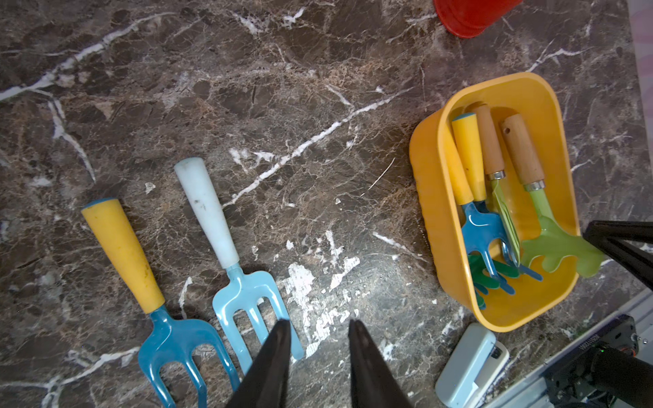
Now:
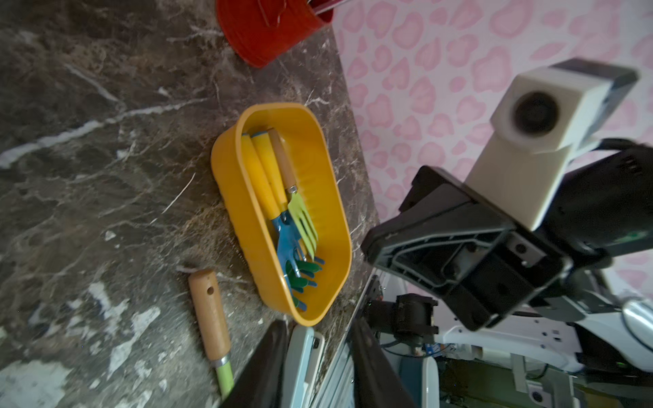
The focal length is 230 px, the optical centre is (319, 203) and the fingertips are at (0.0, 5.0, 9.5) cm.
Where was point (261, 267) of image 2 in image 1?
[443, 250]
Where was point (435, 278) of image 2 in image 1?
out of view
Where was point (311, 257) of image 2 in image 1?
[511, 260]
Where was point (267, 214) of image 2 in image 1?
[457, 198]
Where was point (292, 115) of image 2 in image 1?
[512, 88]
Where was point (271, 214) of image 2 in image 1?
[461, 199]
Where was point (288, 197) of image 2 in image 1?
[488, 185]
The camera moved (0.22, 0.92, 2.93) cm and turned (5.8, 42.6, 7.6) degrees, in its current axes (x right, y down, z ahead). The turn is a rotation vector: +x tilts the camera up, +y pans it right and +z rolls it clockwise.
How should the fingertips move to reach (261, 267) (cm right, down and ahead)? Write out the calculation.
In image 1: (443, 250)
Lens distortion: small
Without the rotation = (443, 250) rotated by (-5.8, -42.6, -7.6) degrees = (268, 265)
Disparity in x = 268 - 261 = 7 px, too small to triangulate
Depth: about 25.5 cm
Right of the camera: about -6.4 cm
Down from the camera: about 6.6 cm
Offset = (right, down, depth) - fingertips = (-6.4, 6.6, 25.5) - (0.0, 5.0, 9.5) = (-6.4, 1.6, 16.0) cm
Between the fingers? no
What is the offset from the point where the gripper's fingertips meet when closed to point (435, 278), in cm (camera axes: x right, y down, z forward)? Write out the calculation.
In image 1: out of view, so can't triangulate
Depth: about 15.3 cm
Right of the camera: about 7.8 cm
Down from the camera: about 4.7 cm
Offset = (right, down, depth) - fingertips = (7.8, 4.7, 15.3) - (0.0, 5.0, 9.5) = (7.8, -0.3, 5.8) cm
Between the fingers? no
